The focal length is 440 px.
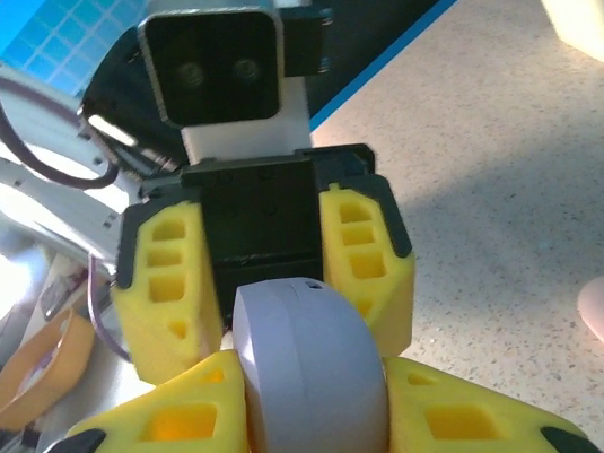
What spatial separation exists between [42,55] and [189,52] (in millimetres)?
666

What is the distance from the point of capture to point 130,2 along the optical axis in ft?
2.122

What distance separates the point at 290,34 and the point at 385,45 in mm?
684

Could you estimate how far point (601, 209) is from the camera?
0.336m

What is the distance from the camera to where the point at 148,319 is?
12.0 cm

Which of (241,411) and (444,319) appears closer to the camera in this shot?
(241,411)

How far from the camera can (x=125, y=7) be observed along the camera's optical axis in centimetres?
64.9

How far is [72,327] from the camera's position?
812 millimetres

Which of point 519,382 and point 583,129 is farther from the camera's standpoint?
point 583,129

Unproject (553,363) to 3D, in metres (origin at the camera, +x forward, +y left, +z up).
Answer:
(0.299, -0.173, -0.094)

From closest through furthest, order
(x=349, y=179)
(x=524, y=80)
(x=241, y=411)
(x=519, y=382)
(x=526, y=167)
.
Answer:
(x=241, y=411) → (x=349, y=179) → (x=519, y=382) → (x=526, y=167) → (x=524, y=80)

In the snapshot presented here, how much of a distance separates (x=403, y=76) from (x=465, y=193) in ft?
0.941

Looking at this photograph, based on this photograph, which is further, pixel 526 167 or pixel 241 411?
pixel 526 167

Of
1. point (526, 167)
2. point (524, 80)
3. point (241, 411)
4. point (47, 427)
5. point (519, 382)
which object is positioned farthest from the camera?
point (47, 427)

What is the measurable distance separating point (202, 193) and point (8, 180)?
13.01 inches

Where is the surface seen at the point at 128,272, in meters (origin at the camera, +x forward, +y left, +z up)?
(0.133, 0.052, -0.014)

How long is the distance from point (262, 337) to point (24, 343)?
1.041 metres

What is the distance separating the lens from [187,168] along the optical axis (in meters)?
0.174

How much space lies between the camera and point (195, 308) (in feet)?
0.401

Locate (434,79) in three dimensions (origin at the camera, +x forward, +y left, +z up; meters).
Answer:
(0.595, -0.181, 0.201)

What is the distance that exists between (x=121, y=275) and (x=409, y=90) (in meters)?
0.569

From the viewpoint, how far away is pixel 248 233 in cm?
18.2

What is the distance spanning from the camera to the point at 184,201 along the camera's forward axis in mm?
157
